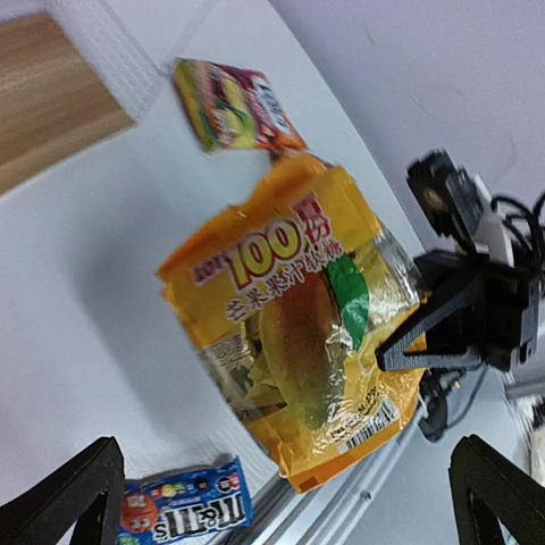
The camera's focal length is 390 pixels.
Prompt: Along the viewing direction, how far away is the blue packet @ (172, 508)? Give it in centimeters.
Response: 23.7

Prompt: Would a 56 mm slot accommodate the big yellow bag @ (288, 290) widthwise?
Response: No

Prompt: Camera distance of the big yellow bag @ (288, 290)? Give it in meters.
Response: 0.204

